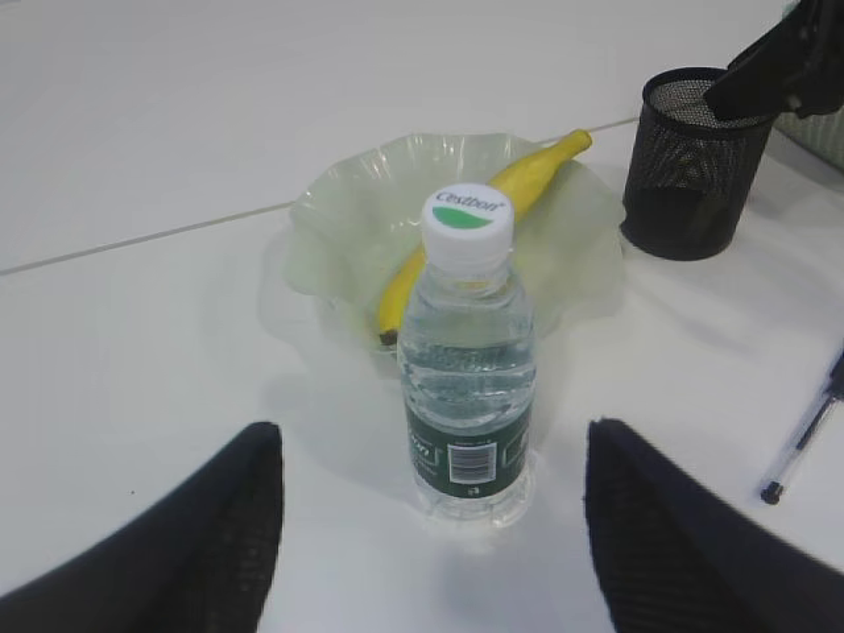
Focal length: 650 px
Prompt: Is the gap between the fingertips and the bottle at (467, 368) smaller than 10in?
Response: Yes.

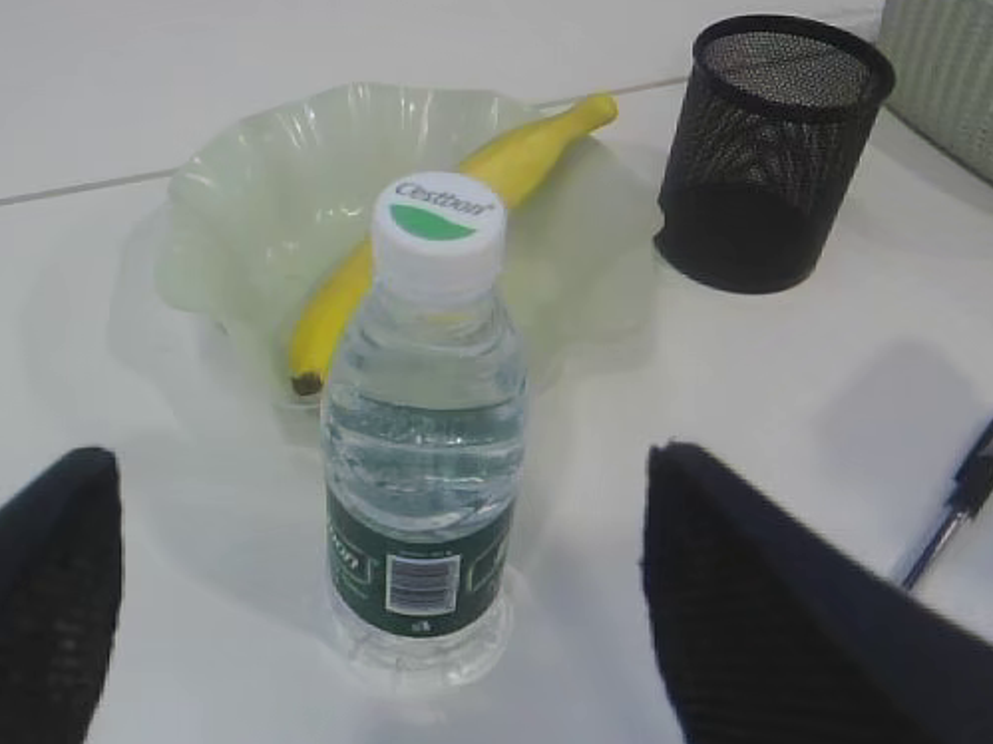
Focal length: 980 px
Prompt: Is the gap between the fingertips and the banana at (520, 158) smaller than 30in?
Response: Yes.

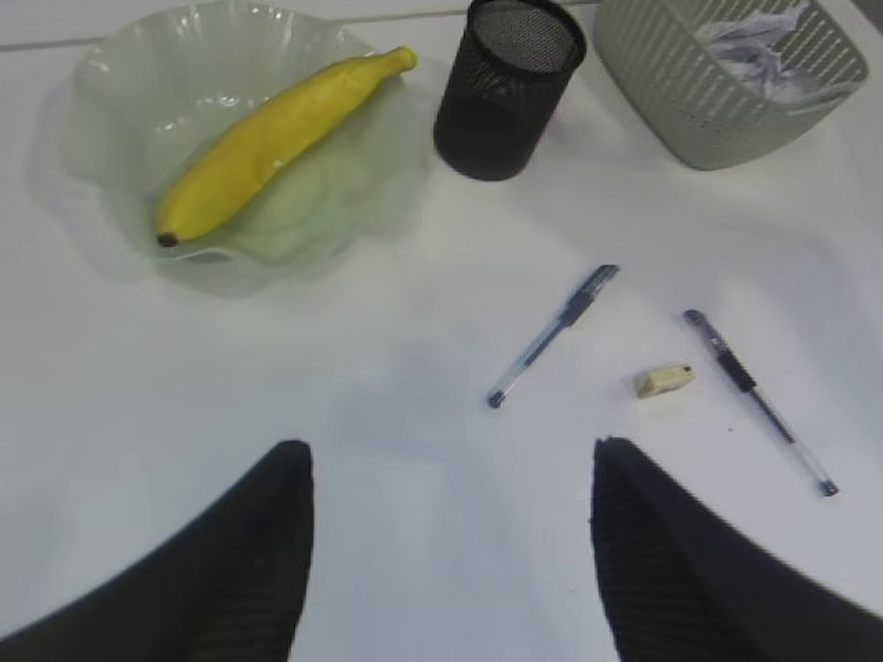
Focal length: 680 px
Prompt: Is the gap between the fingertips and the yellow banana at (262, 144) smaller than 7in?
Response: No.

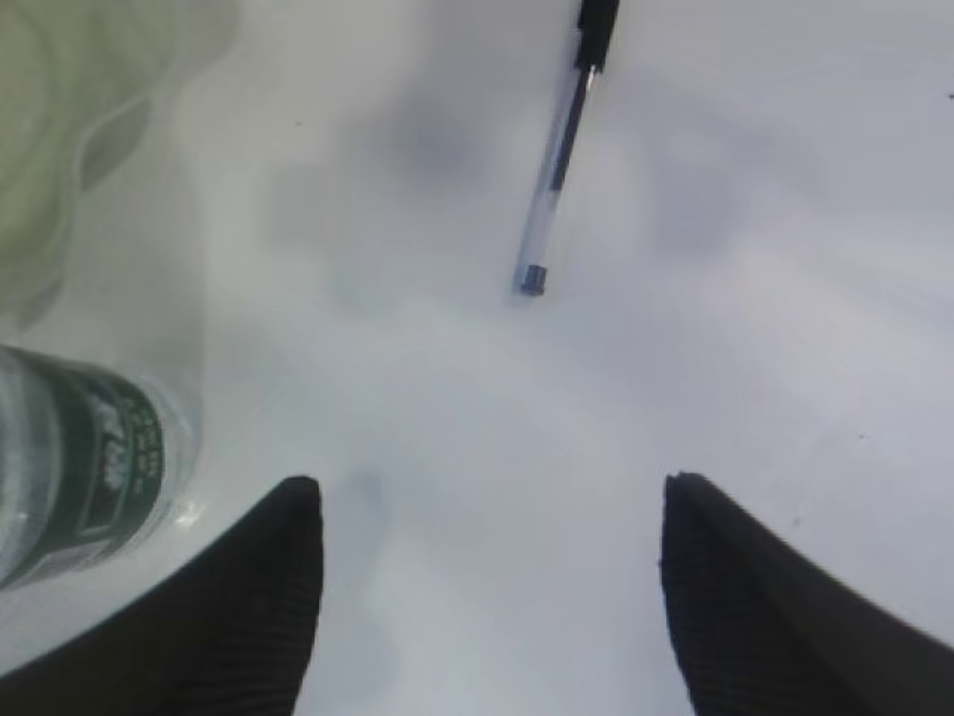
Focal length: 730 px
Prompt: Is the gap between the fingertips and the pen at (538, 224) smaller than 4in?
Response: No.

